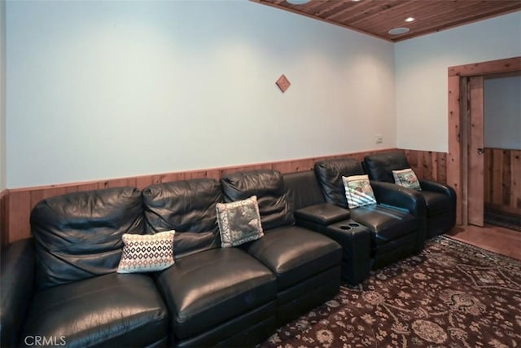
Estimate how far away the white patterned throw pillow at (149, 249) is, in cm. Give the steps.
Edge pixels: (118, 265), (174, 261)
Physical size ≈ 38.7 cm
Apparent size = √((174 - 118)² + (265 - 261)²) = 56 px
Focal length ≈ 280 px
Distance = focal length · physical size / apparent size = 280 · 38.7 / 56 = 193.5 cm
